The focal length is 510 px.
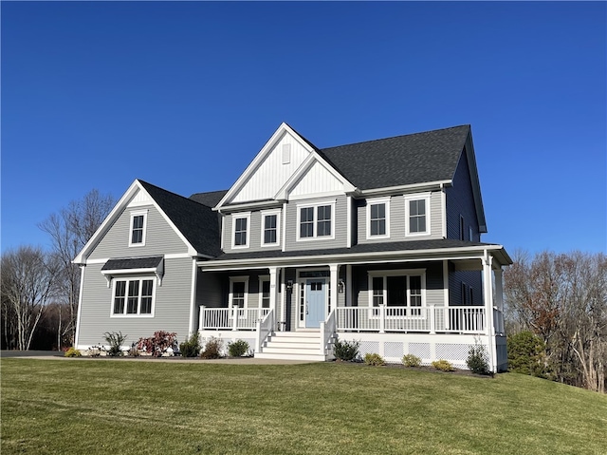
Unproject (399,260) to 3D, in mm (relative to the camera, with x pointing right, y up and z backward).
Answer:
(3327, -1147, -17688)

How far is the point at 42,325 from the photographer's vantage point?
136 feet

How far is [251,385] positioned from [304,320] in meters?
9.09

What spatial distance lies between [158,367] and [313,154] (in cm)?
1039

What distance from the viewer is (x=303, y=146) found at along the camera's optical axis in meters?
22.7

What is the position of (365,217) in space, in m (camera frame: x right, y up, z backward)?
(2.49, 0.42, -20.53)

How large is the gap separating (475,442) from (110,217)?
2011cm

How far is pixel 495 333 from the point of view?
16.8 meters

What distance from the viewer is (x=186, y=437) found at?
7.38 meters

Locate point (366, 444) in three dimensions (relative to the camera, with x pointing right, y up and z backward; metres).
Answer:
(0.90, -3.10, -7.32)

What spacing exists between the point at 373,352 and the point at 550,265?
27700 millimetres

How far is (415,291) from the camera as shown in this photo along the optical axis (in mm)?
19016

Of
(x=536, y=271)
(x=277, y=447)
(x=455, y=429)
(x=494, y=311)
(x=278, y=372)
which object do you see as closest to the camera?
(x=277, y=447)

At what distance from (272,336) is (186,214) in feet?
26.1

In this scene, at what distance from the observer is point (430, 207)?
63.2 ft

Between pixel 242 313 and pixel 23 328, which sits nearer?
pixel 242 313

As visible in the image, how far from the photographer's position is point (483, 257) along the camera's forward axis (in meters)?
16.4

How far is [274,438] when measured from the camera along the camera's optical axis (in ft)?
24.5

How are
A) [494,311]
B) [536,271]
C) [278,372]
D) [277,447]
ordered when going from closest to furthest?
1. [277,447]
2. [278,372]
3. [494,311]
4. [536,271]

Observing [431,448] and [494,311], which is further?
[494,311]

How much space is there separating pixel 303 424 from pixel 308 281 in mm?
12610

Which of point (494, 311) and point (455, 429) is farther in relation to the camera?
point (494, 311)

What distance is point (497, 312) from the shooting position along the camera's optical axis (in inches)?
712
